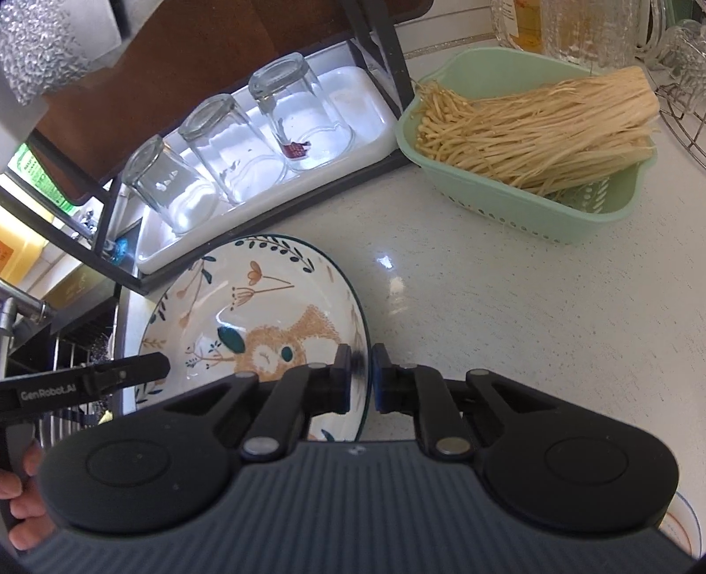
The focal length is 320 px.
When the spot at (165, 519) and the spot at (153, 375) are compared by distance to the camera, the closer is the spot at (165, 519).
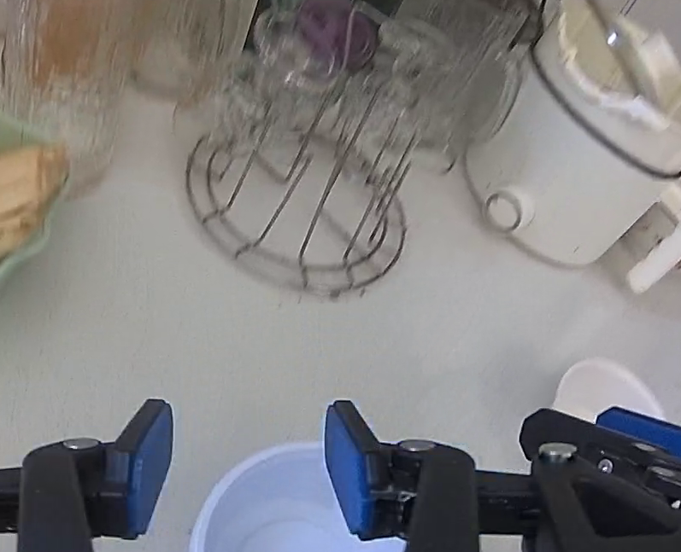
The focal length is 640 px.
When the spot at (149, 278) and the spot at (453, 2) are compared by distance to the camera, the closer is the spot at (149, 278).
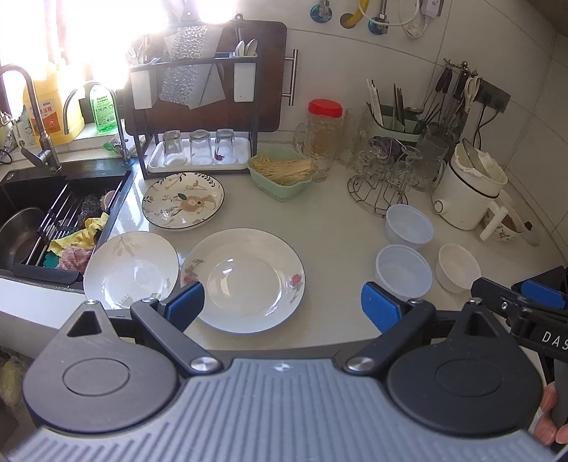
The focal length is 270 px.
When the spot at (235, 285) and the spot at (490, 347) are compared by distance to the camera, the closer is the spot at (490, 347).
